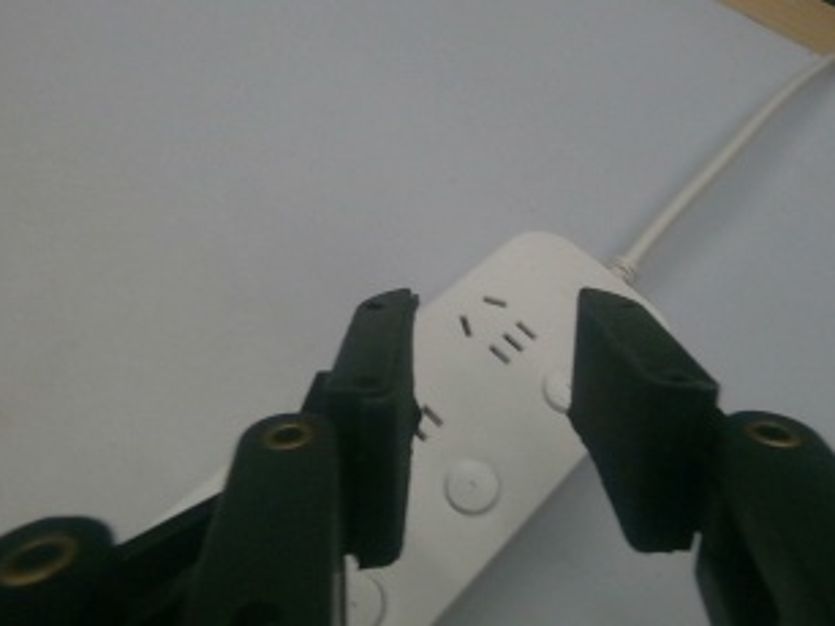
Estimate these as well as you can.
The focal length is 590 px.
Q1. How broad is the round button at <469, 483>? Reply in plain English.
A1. I'd put it at 1.4 cm.

